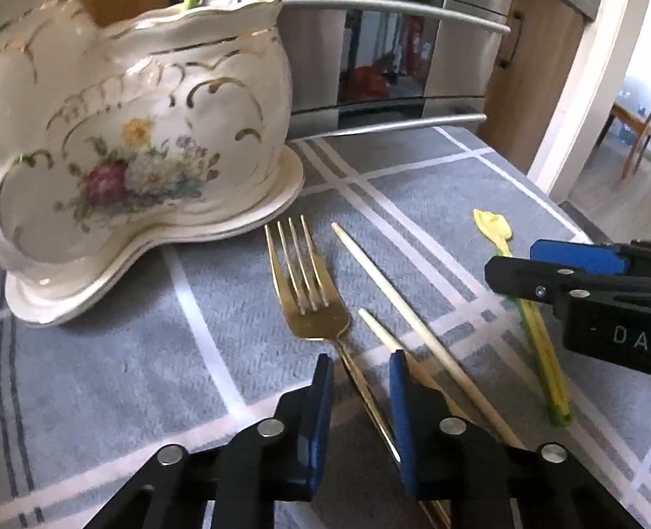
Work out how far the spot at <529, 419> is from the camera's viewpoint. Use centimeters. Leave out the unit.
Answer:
11.3
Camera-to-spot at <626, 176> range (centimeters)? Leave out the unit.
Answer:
152.5
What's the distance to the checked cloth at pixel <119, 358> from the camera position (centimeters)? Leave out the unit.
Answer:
12.8
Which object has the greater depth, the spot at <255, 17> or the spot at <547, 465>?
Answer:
spot at <255, 17>
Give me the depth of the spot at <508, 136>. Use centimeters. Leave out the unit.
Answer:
80.9
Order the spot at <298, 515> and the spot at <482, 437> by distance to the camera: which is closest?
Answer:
spot at <482, 437>
